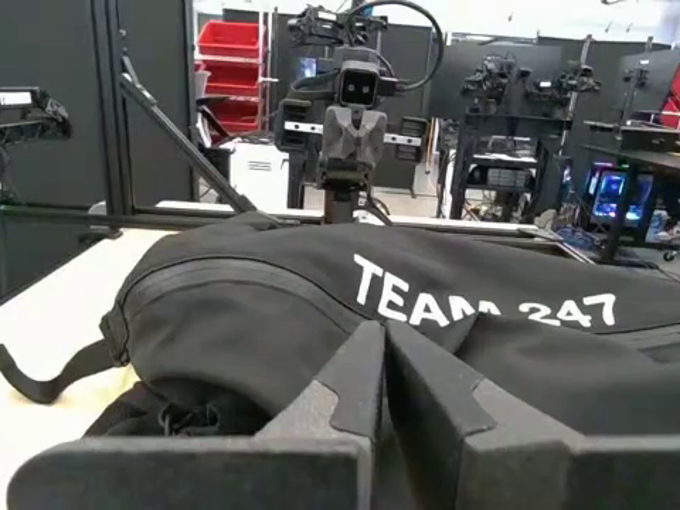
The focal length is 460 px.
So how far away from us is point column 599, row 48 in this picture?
approximately 4.26 metres
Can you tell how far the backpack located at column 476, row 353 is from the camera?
approximately 0.27 metres
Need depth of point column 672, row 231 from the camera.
approximately 3.74 metres
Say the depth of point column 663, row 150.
approximately 3.29 metres
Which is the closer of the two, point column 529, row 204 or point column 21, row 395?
point column 21, row 395
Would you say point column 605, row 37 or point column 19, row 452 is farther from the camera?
point column 605, row 37
